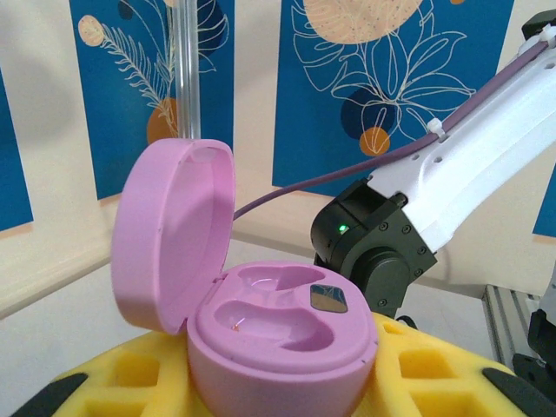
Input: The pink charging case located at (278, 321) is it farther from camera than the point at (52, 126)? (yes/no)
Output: no
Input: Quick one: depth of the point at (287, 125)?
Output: Looking through the camera, the point at (287, 125) is about 78.0 cm away.
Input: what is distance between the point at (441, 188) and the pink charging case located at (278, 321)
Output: As the crow flies, the point at (441, 188) to the pink charging case located at (278, 321) is 18.7 cm.
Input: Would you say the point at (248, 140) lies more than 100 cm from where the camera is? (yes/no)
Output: no
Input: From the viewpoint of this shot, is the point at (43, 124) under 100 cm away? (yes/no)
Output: yes
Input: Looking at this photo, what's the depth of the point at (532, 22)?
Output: Measured from the camera, the point at (532, 22) is 26.3 cm away.
